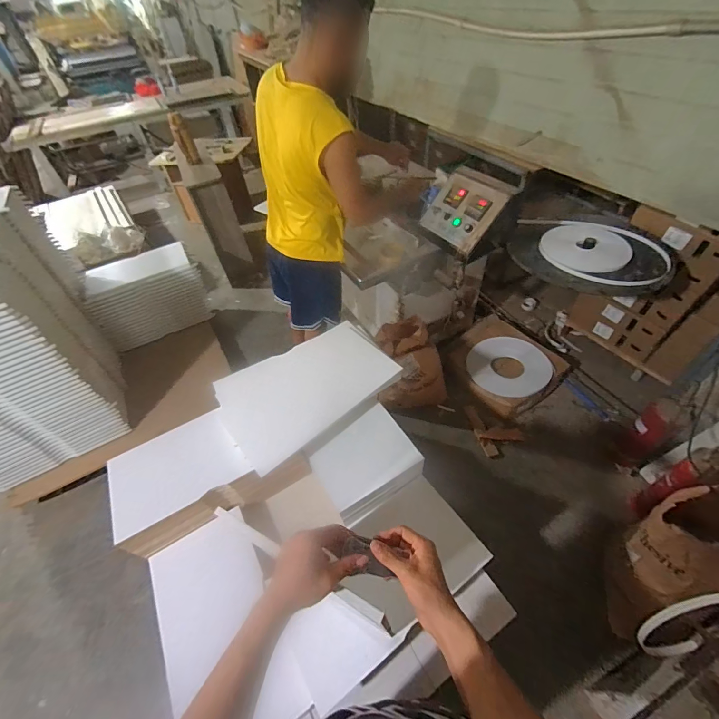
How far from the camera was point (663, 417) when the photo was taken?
1.359 meters

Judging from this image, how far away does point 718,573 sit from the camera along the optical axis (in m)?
0.899

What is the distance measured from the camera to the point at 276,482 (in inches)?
51.41

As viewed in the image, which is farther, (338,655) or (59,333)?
(59,333)

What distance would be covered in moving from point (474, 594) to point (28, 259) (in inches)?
87.58

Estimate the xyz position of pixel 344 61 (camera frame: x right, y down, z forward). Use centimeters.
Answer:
(-4.3, -89.0, 104.0)

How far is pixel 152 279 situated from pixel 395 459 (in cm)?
182.1

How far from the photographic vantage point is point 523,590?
4.855ft

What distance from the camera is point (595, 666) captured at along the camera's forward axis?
124.4cm

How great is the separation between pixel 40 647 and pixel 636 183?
9.078ft

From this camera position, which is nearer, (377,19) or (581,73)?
(581,73)

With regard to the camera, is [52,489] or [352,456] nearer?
[352,456]

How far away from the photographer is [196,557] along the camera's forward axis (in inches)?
43.03

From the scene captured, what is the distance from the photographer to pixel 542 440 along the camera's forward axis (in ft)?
5.971

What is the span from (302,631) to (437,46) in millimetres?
2463

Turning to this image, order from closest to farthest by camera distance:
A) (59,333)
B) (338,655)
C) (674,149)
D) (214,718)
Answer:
(214,718) → (338,655) → (674,149) → (59,333)

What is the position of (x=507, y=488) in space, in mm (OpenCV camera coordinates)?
(685, 597, 1619)

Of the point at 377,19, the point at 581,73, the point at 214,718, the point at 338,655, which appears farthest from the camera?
the point at 377,19

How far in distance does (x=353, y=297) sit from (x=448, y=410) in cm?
89.5

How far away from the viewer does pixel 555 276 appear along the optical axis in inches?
51.25

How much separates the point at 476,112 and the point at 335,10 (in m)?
1.073

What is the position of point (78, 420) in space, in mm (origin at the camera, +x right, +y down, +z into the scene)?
(-1280, 278, 1588)

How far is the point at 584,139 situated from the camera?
1318 millimetres
